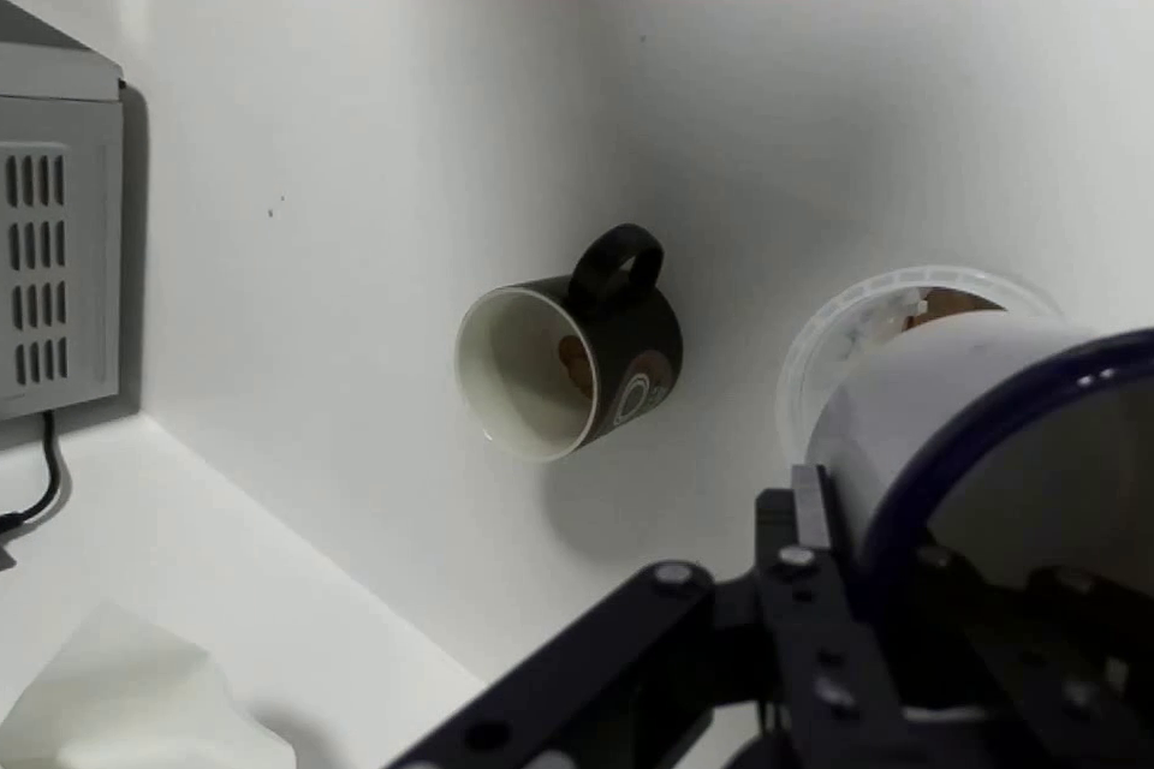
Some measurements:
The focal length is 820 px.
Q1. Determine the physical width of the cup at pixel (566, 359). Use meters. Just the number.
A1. 0.081

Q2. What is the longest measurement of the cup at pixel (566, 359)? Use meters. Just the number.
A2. 0.121

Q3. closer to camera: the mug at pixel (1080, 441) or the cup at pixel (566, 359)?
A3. mug

